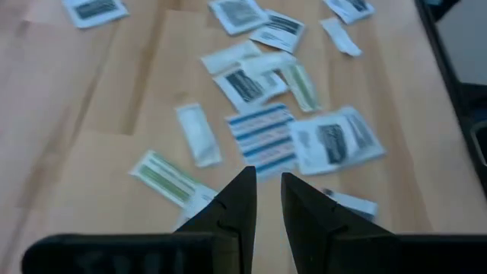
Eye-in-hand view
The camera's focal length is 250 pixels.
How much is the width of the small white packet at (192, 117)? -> 21 mm
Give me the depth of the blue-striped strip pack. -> 221 mm
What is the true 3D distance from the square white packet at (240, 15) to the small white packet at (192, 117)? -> 141 mm
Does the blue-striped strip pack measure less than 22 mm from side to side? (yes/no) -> No
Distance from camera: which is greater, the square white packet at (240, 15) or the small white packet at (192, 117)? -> The square white packet
